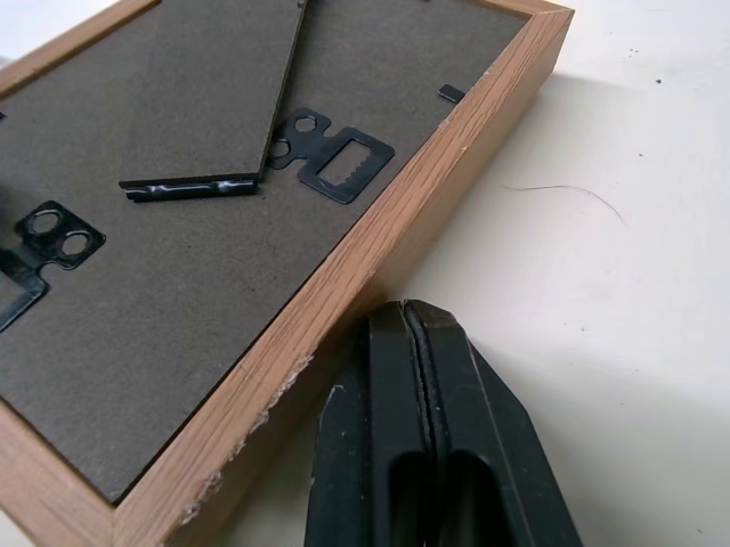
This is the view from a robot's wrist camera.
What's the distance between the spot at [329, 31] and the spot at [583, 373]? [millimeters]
117 millimeters
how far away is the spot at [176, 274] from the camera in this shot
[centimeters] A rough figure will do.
9 centimeters
